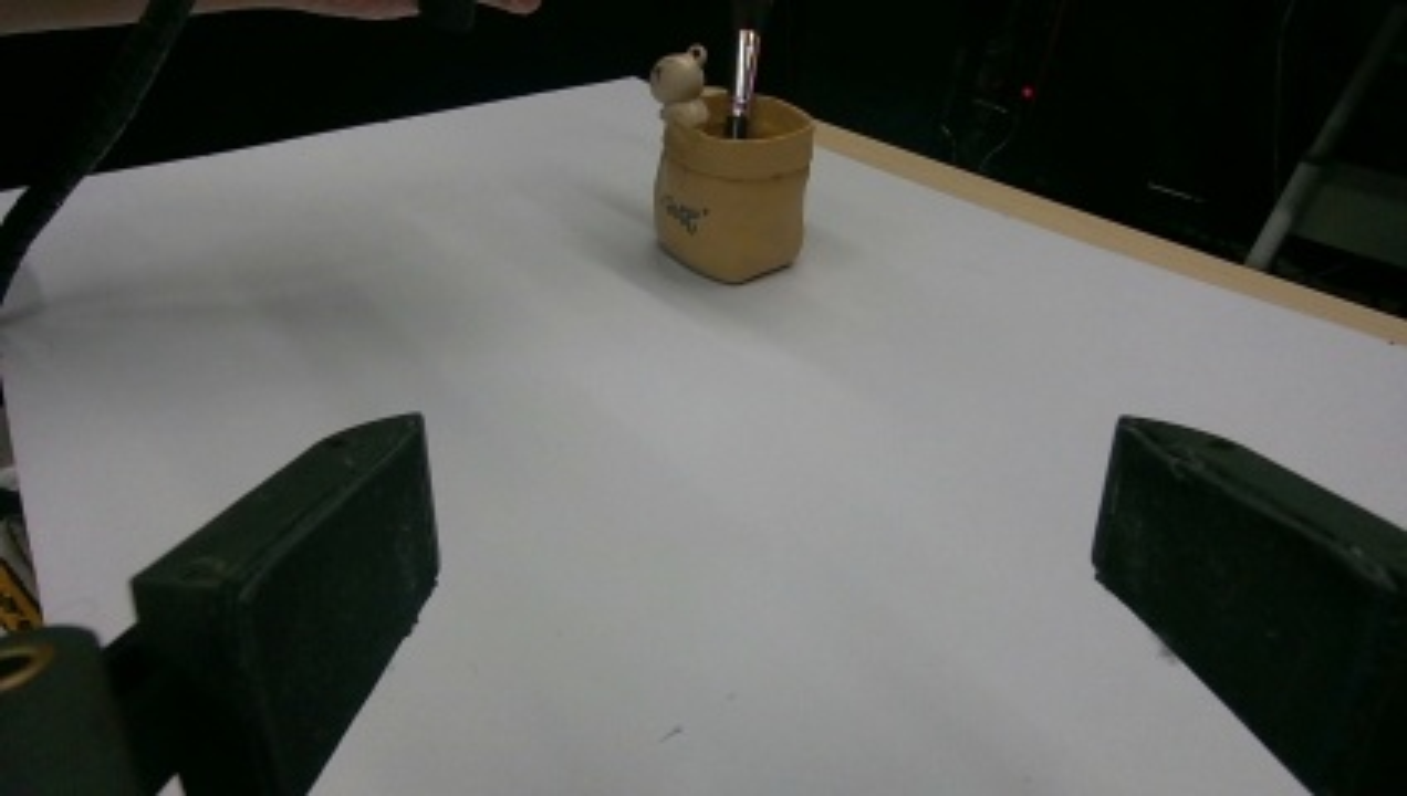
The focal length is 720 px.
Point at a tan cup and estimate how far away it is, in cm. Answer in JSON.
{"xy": [731, 184], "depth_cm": 34.4}
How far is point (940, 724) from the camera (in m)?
0.19
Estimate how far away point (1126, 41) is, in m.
1.66
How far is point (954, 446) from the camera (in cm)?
28.0
